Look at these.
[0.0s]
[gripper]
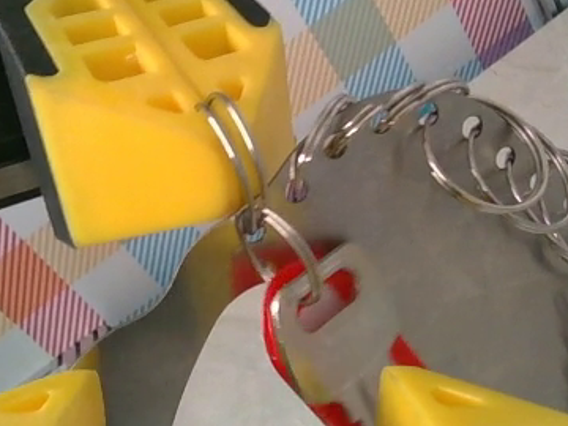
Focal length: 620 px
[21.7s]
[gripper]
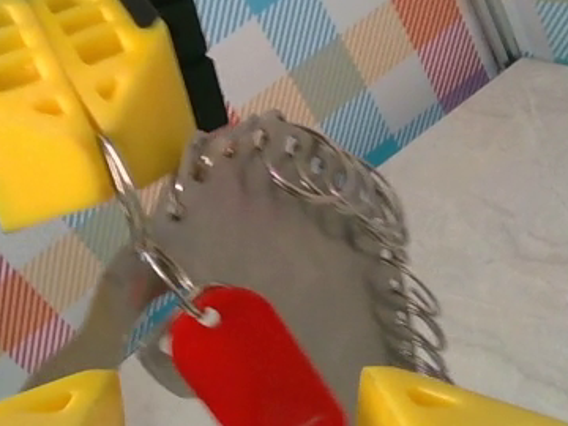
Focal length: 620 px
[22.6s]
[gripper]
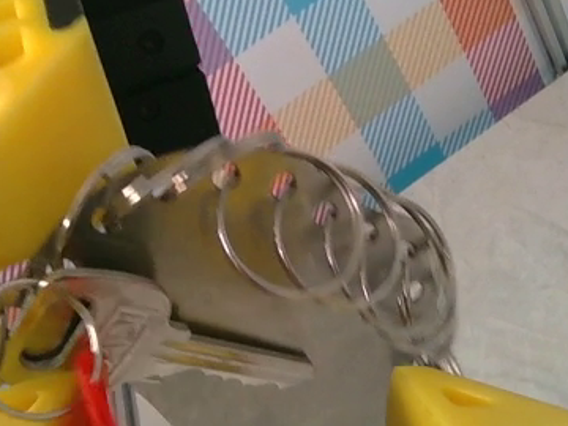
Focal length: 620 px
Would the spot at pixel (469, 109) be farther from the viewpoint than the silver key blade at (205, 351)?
yes
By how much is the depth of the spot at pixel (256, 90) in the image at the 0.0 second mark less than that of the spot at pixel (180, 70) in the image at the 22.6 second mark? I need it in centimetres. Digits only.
4.9
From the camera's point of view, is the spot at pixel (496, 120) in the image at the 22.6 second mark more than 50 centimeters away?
yes
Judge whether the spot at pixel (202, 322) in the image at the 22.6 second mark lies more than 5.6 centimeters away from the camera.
yes
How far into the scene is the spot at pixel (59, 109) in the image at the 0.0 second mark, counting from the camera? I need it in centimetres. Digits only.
9.9
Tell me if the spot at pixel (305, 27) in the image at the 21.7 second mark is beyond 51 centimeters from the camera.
yes
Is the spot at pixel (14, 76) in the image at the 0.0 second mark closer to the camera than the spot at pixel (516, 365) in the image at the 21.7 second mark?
yes
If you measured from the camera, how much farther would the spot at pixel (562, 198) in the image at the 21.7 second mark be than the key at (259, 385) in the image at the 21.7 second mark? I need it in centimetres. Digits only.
51.5
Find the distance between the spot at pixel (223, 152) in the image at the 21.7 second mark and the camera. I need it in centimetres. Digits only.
13.3
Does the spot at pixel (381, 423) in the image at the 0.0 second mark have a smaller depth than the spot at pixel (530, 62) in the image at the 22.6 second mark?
yes
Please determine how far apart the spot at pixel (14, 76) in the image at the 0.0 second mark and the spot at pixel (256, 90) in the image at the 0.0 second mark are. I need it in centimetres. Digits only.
4.7
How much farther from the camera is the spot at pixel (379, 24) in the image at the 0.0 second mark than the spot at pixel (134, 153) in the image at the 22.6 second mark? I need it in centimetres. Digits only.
67.6
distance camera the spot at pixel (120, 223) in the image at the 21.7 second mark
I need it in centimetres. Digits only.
79.6
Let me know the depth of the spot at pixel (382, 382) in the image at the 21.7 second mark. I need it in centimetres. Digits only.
8.6
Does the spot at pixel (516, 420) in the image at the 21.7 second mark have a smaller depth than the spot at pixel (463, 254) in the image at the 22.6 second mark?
yes
